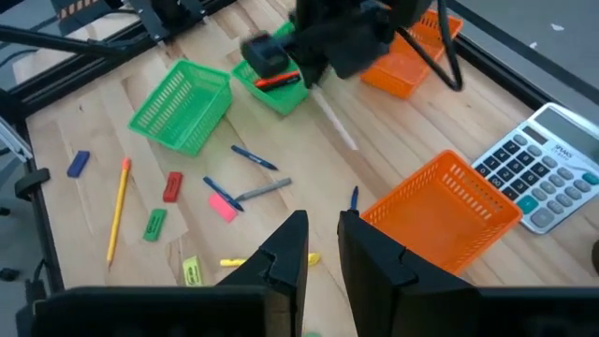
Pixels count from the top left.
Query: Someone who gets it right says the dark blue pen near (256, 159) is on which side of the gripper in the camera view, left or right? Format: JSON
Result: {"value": "left"}
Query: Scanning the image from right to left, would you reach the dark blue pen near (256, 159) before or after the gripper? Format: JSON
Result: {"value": "after"}
